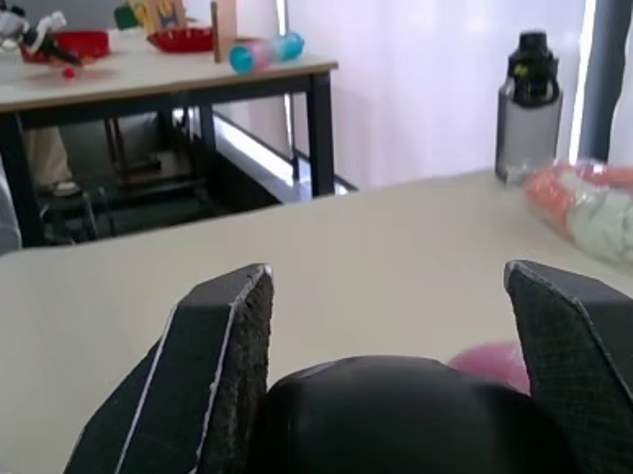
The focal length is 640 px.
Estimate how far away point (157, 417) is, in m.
0.062
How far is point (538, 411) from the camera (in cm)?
8.1
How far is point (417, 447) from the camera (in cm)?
7.0
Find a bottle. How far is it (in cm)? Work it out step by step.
Location: (529, 97)
Opposite edges: (523, 179), (536, 31)
Span in the image = sqrt((536 - 523)**2 + (179 - 31)**2) = 149 px
Actual span ~ 20.6 cm
Distance = focal length * actual span / span in the image = 640 * 20.6 / 149 = 88.5 cm
